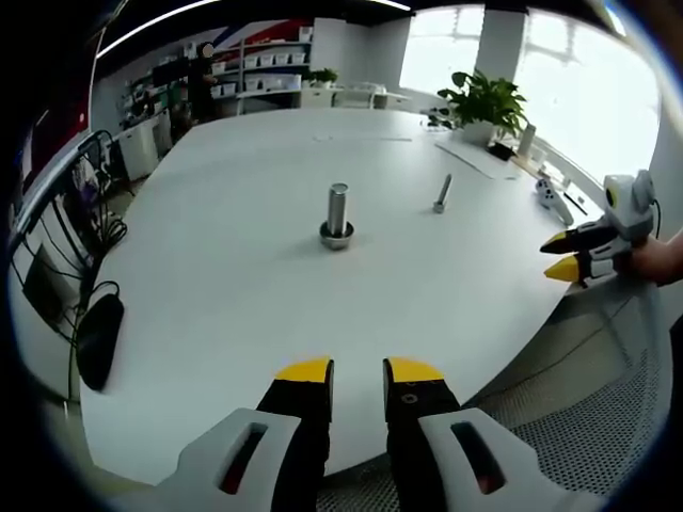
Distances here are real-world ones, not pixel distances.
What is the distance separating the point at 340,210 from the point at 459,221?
0.202 metres

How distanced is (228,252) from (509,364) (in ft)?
1.035

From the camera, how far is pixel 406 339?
17.9cm

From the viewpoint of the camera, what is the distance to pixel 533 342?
0.582 ft

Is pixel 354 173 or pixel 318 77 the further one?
pixel 318 77

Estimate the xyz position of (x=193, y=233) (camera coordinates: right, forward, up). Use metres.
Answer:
(-0.209, 0.240, 0.035)

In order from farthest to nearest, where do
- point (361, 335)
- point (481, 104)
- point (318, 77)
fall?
1. point (318, 77)
2. point (481, 104)
3. point (361, 335)

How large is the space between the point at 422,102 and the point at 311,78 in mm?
2337

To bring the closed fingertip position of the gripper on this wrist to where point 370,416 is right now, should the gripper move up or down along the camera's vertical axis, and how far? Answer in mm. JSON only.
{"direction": "down", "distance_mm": 61}

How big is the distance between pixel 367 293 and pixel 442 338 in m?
0.081

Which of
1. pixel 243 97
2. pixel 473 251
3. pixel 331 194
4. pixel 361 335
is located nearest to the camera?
pixel 361 335

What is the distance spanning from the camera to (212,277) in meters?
0.199

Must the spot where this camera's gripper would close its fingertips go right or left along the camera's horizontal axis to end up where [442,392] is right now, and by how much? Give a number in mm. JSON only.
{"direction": "right", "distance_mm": 38}

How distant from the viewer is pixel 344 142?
0.513 metres

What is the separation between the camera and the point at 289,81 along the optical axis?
2.309 metres

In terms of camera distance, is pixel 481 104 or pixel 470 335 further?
pixel 481 104

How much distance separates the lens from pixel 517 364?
0.162 meters

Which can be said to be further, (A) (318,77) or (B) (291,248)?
(A) (318,77)

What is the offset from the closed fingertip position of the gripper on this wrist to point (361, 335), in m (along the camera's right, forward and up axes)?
(0.009, 0.054, -0.011)

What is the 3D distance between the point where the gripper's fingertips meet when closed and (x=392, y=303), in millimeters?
88

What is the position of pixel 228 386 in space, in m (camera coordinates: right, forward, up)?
(-0.095, 0.132, -0.096)

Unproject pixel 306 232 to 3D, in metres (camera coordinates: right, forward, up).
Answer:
(-0.055, 0.260, 0.033)

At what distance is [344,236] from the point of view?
0.233m

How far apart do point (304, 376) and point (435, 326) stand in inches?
5.54

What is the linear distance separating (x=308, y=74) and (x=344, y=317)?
3.688 m

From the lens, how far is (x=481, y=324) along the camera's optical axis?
0.193 meters

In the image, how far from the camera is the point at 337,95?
256.7 cm
